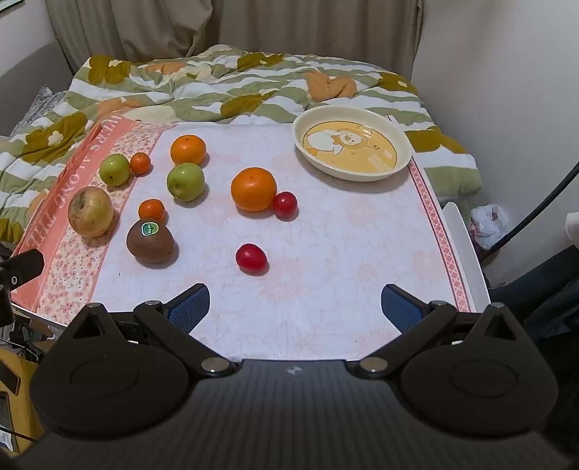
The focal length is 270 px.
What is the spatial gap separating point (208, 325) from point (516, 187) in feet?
2.979

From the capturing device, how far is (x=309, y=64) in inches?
43.37

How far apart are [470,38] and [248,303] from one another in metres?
1.179

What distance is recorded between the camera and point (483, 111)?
0.750 m

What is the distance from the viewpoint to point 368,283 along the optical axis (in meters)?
0.302

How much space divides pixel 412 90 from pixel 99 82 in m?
1.448

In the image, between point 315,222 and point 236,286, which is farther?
point 315,222

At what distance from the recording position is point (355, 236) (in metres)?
0.342

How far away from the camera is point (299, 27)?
121.3 centimetres

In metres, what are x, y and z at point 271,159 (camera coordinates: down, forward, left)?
(-0.100, 0.426, 0.033)

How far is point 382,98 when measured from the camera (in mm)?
942

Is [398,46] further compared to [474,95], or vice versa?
[398,46]

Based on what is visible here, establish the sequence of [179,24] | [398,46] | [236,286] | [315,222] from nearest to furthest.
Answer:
[236,286], [315,222], [179,24], [398,46]

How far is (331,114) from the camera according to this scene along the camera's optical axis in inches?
19.06

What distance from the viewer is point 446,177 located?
1.959 ft

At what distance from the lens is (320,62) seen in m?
1.172

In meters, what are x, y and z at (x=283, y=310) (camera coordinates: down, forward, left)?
(0.094, 0.280, 0.010)

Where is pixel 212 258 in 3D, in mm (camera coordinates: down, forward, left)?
(43, 315, 97)

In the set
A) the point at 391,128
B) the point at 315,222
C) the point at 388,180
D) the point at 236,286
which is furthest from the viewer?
the point at 391,128

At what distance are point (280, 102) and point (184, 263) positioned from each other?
67.1 centimetres

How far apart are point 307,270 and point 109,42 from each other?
5.672 feet

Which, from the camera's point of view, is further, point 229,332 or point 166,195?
point 166,195

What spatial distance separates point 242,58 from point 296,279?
3.997 ft
